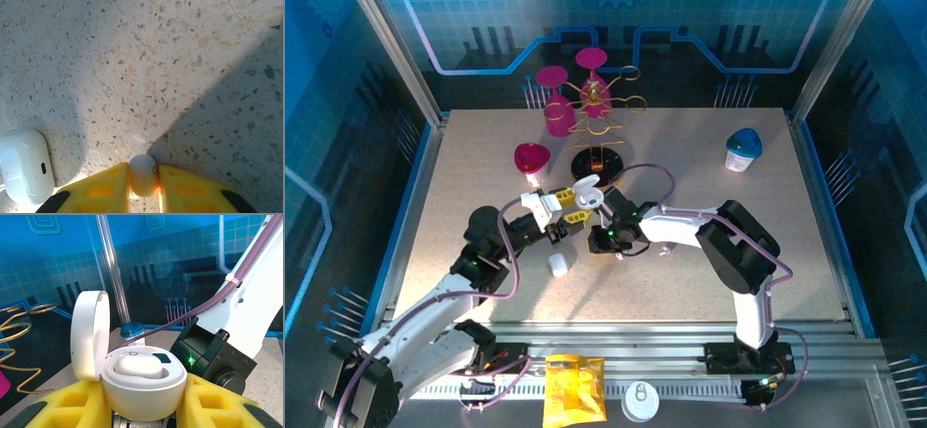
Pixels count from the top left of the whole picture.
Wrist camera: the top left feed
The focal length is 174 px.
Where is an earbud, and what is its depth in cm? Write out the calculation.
Pixel: (143, 175)
Edge pixels: (142, 154), (144, 196)
Span in the image = √((144 - 142)² + (196 - 154)²) = 42 px
True span ≈ 2.1 cm
Distance = focal length · true span / span in the image = 174 · 2.1 / 42 = 8.7 cm
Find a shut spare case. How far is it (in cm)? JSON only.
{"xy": [22, 164], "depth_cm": 12.3}
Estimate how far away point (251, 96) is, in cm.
6.9
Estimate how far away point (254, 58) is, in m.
0.066
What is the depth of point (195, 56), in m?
0.076
